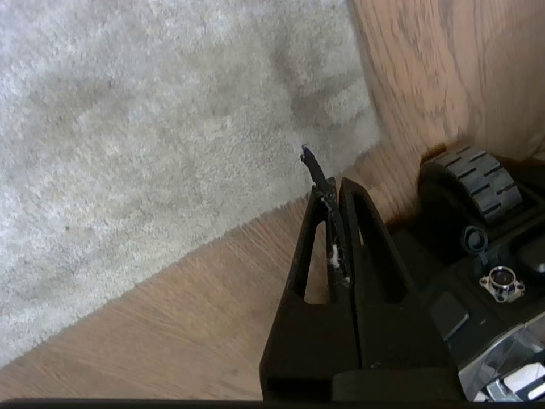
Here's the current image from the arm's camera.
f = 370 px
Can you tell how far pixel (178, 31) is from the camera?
301 mm
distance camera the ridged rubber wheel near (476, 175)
394 mm
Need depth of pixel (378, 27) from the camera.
361 mm
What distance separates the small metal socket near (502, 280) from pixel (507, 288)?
9 mm
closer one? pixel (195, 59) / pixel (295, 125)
pixel (195, 59)
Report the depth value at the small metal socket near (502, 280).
319 mm
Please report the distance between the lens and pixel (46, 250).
386 mm
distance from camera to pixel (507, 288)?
311 mm
